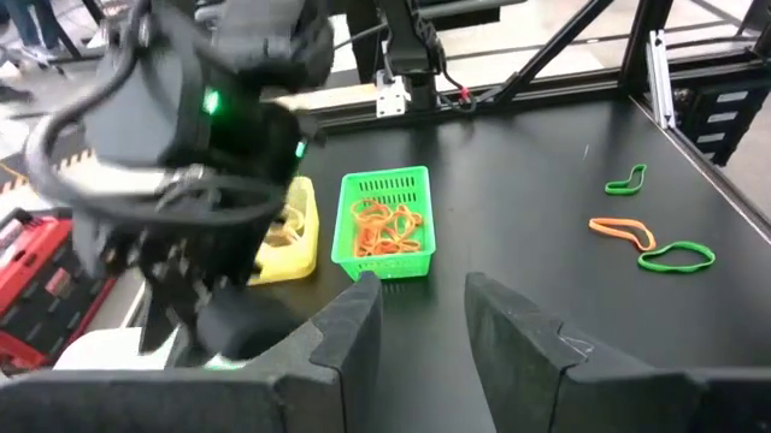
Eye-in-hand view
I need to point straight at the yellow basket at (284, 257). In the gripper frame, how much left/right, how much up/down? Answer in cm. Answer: 13.3 cm left; 14.1 cm down
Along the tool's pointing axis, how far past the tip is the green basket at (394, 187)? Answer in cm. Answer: approximately 42.1 cm
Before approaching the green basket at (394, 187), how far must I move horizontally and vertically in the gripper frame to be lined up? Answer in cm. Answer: 0.4 cm left; 8.4 cm down
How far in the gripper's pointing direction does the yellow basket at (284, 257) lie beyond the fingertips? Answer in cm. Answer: approximately 31.5 cm
